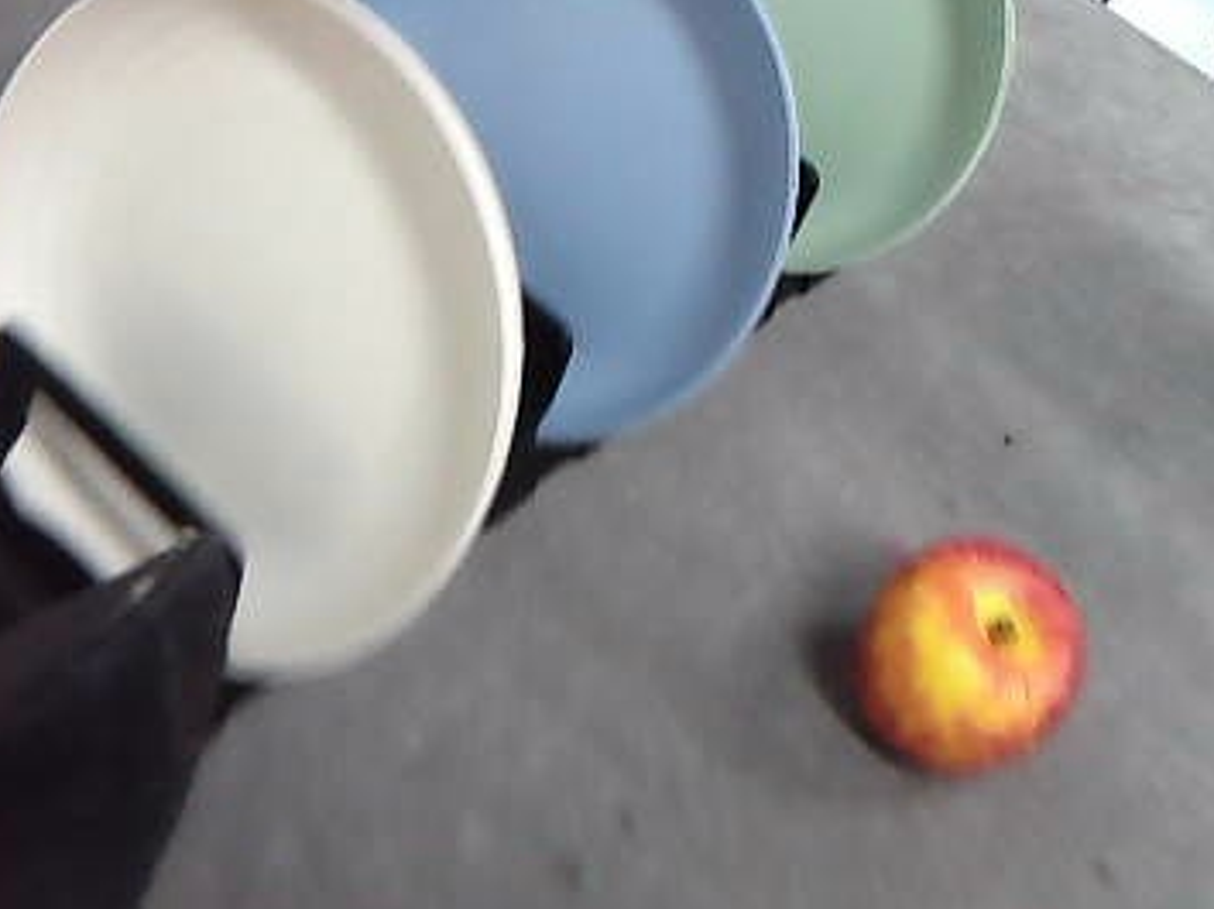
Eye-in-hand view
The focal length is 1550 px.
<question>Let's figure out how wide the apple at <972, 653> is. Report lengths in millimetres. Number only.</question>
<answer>72</answer>
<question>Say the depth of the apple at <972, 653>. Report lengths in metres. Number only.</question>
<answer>0.502</answer>
